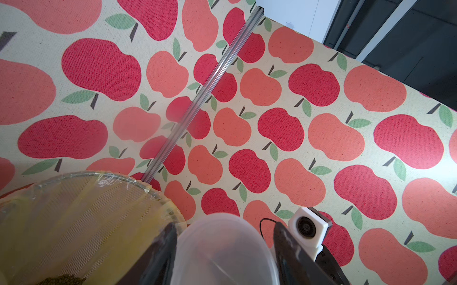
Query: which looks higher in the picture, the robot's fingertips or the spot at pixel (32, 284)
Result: the robot's fingertips
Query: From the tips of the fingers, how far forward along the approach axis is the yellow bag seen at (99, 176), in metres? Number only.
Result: 0.17
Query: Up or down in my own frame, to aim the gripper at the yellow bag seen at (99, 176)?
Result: down
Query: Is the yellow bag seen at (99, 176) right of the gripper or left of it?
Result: left
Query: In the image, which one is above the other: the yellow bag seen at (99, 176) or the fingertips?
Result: the yellow bag seen at (99, 176)
